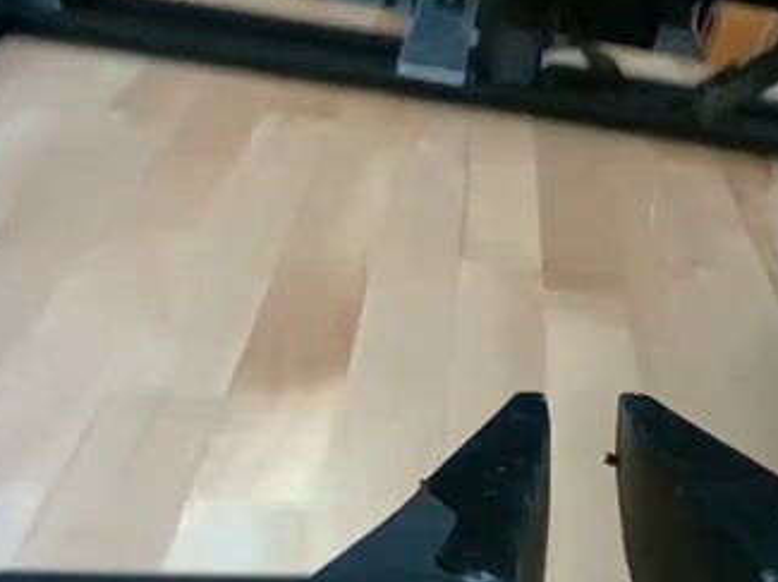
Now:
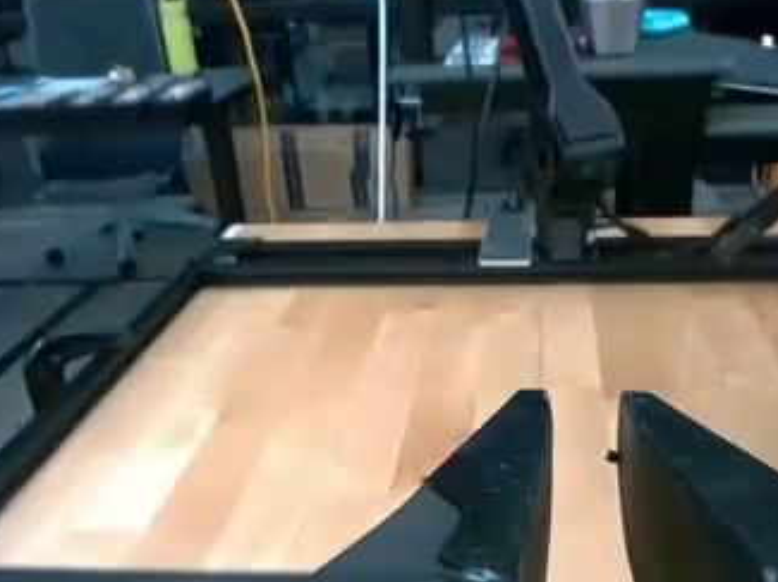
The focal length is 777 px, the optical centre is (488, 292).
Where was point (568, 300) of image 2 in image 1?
[505, 137]
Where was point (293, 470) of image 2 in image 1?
[90, 334]
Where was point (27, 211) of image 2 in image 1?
out of view
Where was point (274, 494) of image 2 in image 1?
[54, 369]
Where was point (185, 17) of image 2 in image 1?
out of view
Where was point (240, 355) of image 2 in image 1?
[44, 144]
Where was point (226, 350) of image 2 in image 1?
[23, 134]
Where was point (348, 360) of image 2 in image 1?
[200, 175]
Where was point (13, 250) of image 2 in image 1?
out of view
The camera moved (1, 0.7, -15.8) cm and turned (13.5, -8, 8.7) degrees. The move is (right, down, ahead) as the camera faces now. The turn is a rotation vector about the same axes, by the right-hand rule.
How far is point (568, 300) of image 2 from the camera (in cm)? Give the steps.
In image 1: (505, 137)
Lens distortion: small
With the camera's turn undone = (505, 137) rotated by (-13.5, 8, -8.7) degrees = (604, 312)
Shift in x = 604 - 568 = 36 px
Pixels from centre = 604 - 488 = 116 px
Depth = (focal length × move right - pixels from centre × move ahead) / shift = (777 × 1 - 116 × (-15.8)) / 36 = (777 - (-1832.8)) / 36 = 2609.8 / 36 = 72.5 cm
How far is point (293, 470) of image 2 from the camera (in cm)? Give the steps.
In image 1: (90, 334)
Lens distortion: small
With the camera's turn undone = (90, 334) rotated by (-13.5, 8, -8.7) degrees = (227, 567)
Shift in y = 567 - 470 = 97 px
Pixels from centre = 567 - 292 = 275 px
Depth = (focal length × move down - pixels from centre × move ahead) / shift = (777 × 0.7 - 275 × (-15.8)) / 97 = (543.9 - (-4345)) / 97 = 4888.9 / 97 = 50.4 cm
